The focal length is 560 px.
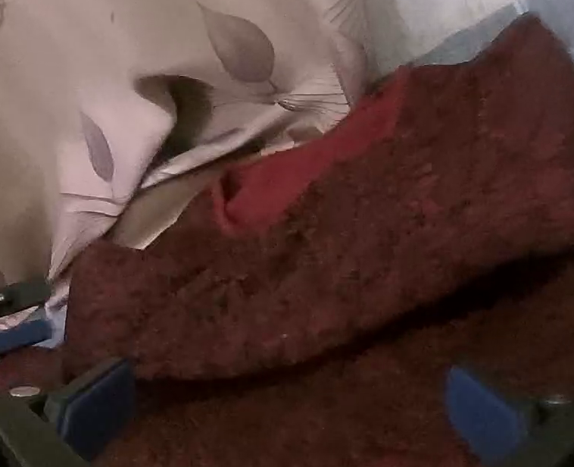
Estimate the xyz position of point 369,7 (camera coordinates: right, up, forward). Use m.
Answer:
(0.067, 0.182, 0.430)

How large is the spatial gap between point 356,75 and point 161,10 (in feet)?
0.577

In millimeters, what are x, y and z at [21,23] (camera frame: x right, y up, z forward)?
(-293, 232, 546)

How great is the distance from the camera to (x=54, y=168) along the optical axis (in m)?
0.675

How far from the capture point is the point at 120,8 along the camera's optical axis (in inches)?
17.14

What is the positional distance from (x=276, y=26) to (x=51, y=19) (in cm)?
24.5

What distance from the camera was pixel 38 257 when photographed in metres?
0.706

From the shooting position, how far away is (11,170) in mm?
665

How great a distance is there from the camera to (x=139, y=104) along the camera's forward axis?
1.802 ft

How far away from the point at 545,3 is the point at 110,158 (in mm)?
476

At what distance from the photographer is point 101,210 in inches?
25.38

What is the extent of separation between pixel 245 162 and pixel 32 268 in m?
0.389

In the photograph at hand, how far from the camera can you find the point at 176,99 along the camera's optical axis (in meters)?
0.547

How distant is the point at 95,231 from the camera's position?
65.2 centimetres

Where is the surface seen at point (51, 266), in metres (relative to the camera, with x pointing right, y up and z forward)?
(-0.295, -0.041, 0.668)

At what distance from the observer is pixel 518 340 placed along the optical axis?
19.9cm

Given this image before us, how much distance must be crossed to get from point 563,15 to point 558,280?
0.223m
